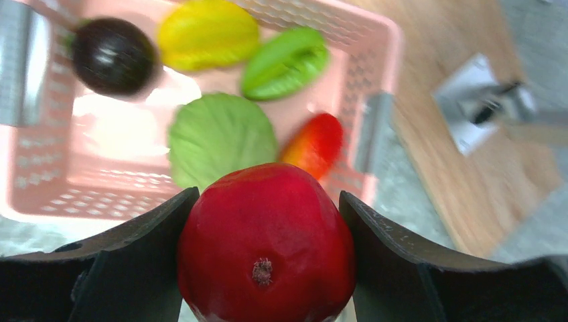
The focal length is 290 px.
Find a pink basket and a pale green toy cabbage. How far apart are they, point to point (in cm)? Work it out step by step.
Pink basket: pixel (84, 171), depth ≈ 27.7 cm
Pale green toy cabbage: pixel (222, 139), depth ≈ 22.9 cm
Offset in the image plane ≈ 14.7 cm
Depth offset = 27.7 - 22.9 = 4.8 cm
Total distance = sqrt(offset in the image plane^2 + depth offset^2) = sqrt(14.7^2 + 4.8^2) = 15.5 cm
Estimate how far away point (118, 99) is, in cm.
27.7
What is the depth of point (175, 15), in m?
0.242
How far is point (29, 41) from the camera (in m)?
0.192
